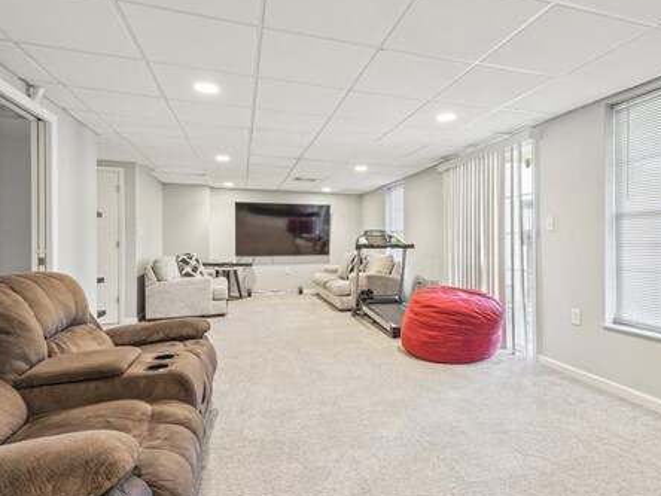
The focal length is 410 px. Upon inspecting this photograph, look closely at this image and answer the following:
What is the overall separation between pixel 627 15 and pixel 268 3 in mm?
1714

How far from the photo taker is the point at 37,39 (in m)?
2.31

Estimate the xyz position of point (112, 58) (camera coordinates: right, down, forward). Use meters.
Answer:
(-1.28, -1.14, 2.51)

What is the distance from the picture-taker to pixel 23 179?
3.82 meters

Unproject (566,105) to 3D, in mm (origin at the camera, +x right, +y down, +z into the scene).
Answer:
(1903, -1150, 3045)

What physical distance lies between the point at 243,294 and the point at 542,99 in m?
6.48

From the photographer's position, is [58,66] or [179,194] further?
[179,194]

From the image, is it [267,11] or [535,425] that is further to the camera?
[535,425]

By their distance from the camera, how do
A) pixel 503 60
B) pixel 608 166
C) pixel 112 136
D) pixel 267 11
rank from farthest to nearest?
pixel 112 136
pixel 608 166
pixel 503 60
pixel 267 11

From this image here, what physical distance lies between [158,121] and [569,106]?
3.56 m

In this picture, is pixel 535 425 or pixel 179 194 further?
pixel 179 194

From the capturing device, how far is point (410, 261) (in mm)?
6657

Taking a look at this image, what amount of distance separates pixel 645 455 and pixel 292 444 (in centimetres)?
189

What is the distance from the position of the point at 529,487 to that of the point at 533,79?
2.39m

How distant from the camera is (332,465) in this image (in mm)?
2116

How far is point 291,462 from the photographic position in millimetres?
2171

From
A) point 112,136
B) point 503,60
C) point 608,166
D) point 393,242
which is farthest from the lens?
point 393,242

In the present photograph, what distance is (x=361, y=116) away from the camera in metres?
3.49

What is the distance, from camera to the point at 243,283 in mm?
8252

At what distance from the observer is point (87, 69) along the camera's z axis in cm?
269

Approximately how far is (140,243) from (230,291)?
2.28 m

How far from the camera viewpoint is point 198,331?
2.84 metres

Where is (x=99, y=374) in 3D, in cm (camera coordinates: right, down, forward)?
(-95, 52, 185)
